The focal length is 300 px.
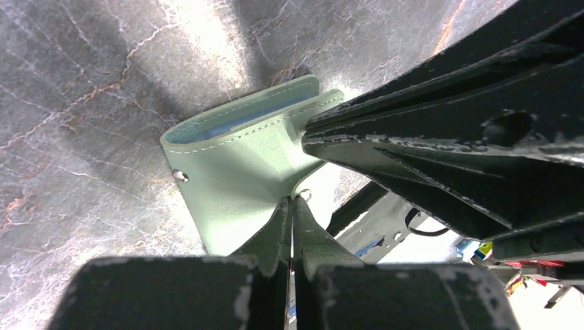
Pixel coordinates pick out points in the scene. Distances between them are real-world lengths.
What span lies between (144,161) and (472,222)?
5.01 inches

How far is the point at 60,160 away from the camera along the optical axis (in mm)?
99

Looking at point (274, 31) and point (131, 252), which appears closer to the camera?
point (274, 31)

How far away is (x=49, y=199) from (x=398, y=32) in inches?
6.62

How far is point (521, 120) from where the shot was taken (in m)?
0.062

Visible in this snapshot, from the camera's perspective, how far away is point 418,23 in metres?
0.158

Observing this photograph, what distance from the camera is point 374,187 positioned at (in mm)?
244

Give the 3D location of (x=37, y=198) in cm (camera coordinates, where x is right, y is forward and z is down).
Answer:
(-8.9, 10.2, 1.1)

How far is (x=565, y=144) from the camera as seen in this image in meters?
0.053

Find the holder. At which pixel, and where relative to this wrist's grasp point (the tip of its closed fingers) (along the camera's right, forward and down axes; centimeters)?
(235, 165), offset (-2.3, -2.8, -1.9)

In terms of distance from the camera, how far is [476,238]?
0.109 m

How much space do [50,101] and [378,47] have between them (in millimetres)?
137

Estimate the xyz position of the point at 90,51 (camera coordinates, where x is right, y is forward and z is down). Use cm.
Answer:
(-6.1, 8.7, -3.4)

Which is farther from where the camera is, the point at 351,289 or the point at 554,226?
the point at 554,226

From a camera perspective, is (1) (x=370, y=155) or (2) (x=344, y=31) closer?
(1) (x=370, y=155)

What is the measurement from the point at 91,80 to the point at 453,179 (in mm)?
119

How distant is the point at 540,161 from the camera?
0.279 ft

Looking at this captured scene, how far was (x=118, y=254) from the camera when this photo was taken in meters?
0.134
